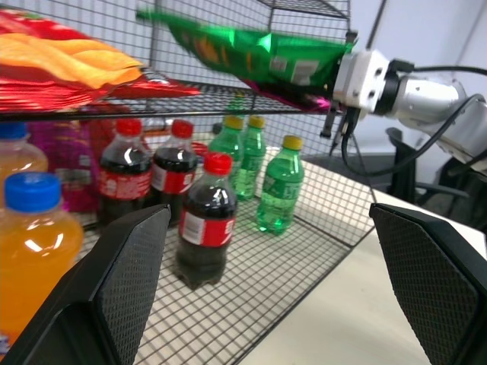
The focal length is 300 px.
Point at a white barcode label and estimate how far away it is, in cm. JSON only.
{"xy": [193, 227], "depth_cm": 30.7}
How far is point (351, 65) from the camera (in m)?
0.286
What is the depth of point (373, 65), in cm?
27.7
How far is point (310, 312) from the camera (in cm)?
34.1
